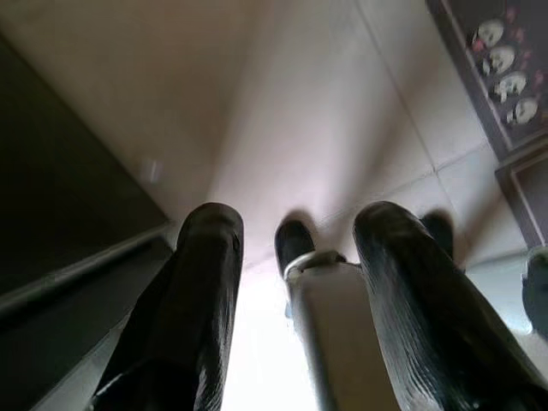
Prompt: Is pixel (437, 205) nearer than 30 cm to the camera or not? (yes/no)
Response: no

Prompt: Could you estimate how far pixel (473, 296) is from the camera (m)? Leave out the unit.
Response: 0.065

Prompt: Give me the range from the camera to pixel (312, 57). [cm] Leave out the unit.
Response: 63.7

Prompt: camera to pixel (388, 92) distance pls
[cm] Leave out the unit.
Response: 63.4

